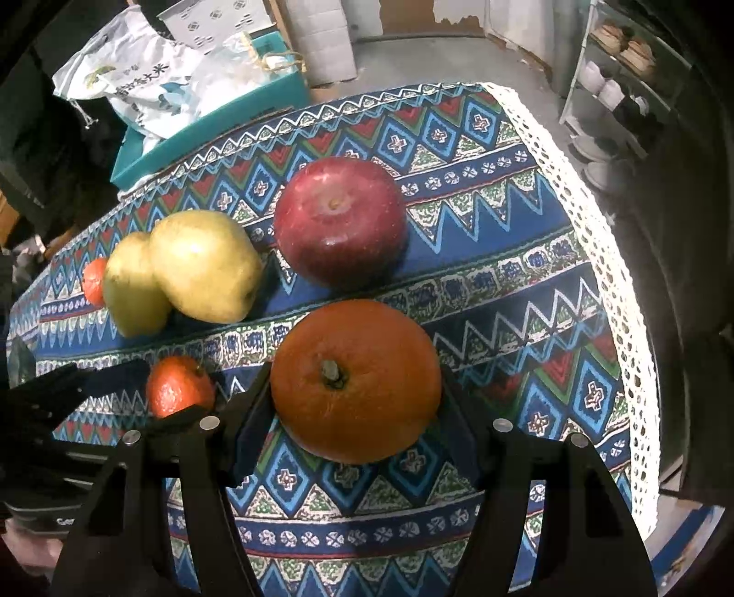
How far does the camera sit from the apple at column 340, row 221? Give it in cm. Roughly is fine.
About 12 centimetres
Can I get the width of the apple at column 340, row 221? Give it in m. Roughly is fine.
About 0.06 metres
